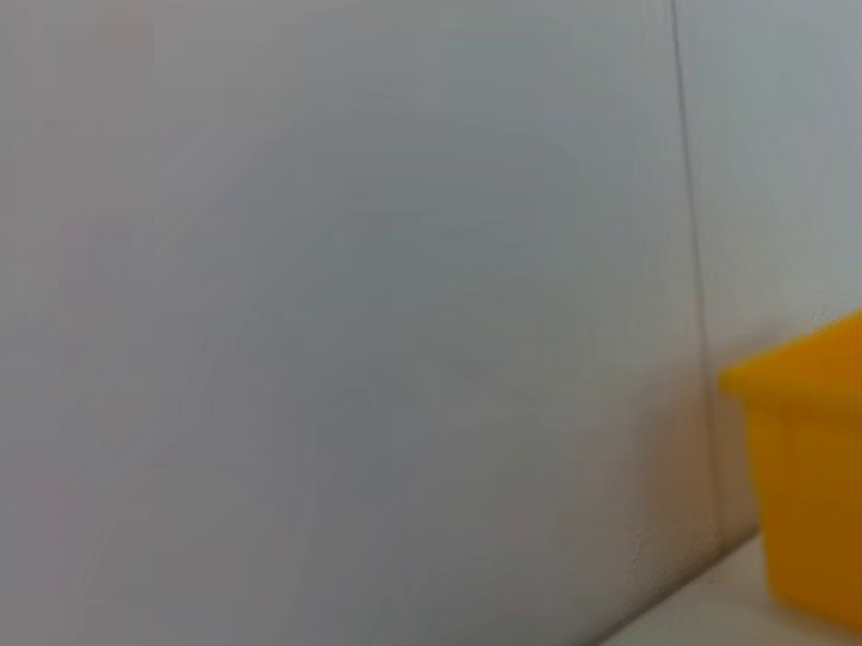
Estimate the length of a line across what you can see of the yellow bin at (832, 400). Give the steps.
Actual size: about 13.8 cm
Edges: (820, 331), (820, 613)
Size in pixels = 613 - 331 = 282 px
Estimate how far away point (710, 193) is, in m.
0.49
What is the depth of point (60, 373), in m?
0.29
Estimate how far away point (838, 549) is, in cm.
42.2
